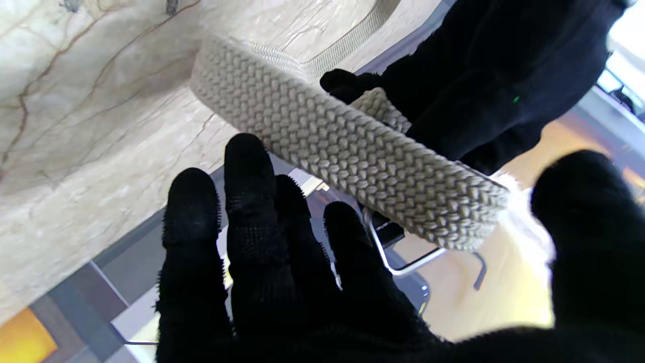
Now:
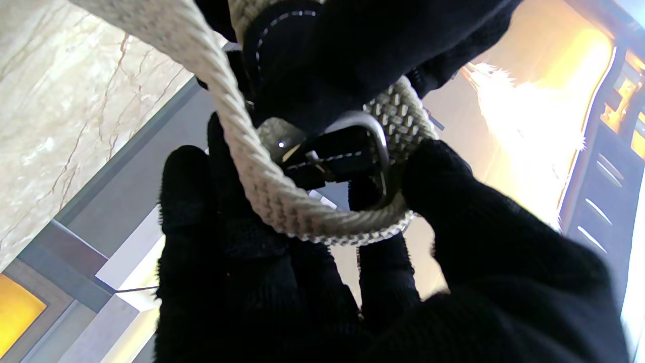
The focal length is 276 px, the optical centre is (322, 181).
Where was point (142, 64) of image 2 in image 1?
[212, 138]
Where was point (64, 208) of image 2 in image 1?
[105, 250]
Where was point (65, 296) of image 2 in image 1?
[77, 340]
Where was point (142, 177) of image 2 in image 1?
hidden
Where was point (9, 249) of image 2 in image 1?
[46, 282]
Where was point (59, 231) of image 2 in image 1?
[93, 272]
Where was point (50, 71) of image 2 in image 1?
[153, 135]
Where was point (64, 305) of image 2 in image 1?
[74, 349]
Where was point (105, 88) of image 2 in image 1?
[180, 153]
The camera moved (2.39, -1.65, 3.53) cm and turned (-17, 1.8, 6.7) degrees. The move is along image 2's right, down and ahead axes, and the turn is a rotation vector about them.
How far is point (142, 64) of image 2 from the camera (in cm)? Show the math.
Match in image 1: (212, 138)
Lens distortion: small
With the camera's turn undone = (212, 138) rotated by (17, -1.8, -6.7) degrees = (181, 62)
Disparity in x = 181 - 142 = 39 px
Pixels from centre = 181 - 322 = -141 px
Depth = (focal length * move right - pixels from centre * move ahead) / disparity = (276 * 2.39 - (-141) * 3.53) / 39 = (659.64 - (-497.73)) / 39 = 1157.37 / 39 = 29.7 cm
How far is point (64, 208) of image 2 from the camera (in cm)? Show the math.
Match in image 1: (105, 250)
Lens distortion: small
With the camera's turn undone = (105, 250) rotated by (17, -1.8, -6.7) degrees = (105, 192)
Disparity in x = 105 - 64 = 41 px
Pixels from centre = 105 - 322 = -217 px
Depth = (focal length * move right - pixels from centre * move ahead) / disparity = (276 * 2.39 - (-217) * 3.53) / 41 = (659.64 - (-766.01)) / 41 = 1425.65 / 41 = 34.8 cm
